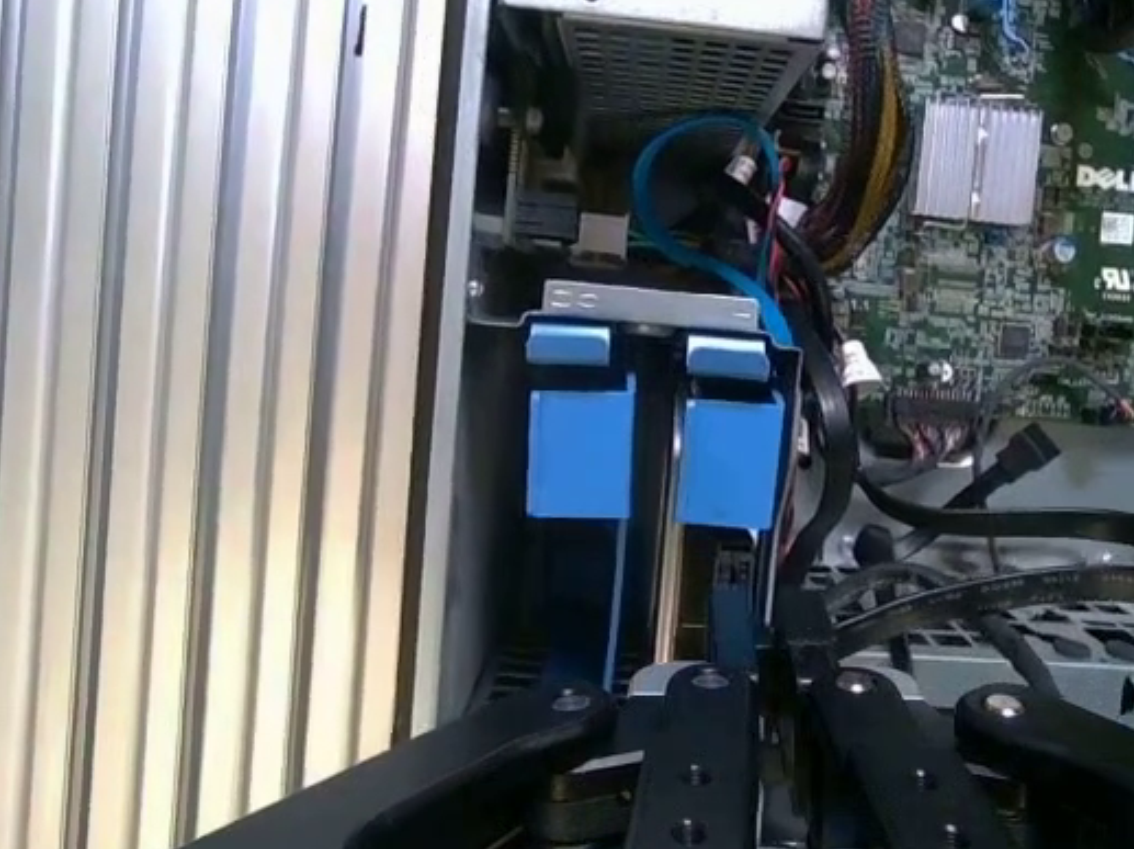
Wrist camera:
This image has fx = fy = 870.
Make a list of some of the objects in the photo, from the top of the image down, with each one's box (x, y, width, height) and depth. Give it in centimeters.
silver heatsink: [910, 99, 132, 127], 30.8 cm
blue cable: [632, 114, 162, 233], 22.2 cm
black flat cable: [779, 307, 79, 279], 21.6 cm
black cable connector: [948, 423, 114, 86], 29.5 cm

